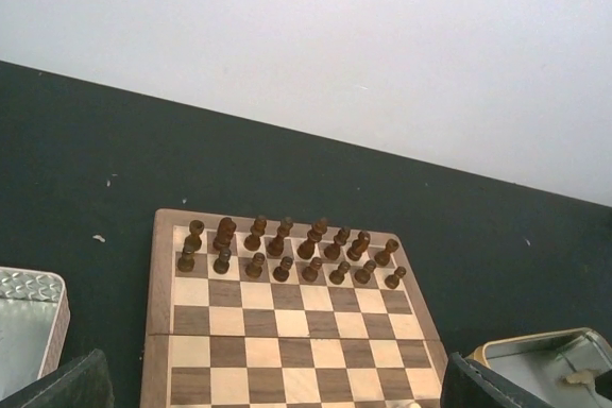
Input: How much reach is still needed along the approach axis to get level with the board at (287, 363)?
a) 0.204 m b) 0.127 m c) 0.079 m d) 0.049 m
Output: a)
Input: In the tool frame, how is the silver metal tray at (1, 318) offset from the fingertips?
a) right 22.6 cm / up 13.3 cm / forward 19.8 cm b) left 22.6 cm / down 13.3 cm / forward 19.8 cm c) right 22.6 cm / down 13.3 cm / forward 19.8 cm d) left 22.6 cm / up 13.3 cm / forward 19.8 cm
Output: b)
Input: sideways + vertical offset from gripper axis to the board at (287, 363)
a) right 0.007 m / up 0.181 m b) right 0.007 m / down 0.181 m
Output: b)
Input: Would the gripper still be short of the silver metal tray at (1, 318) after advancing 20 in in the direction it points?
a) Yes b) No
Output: b)
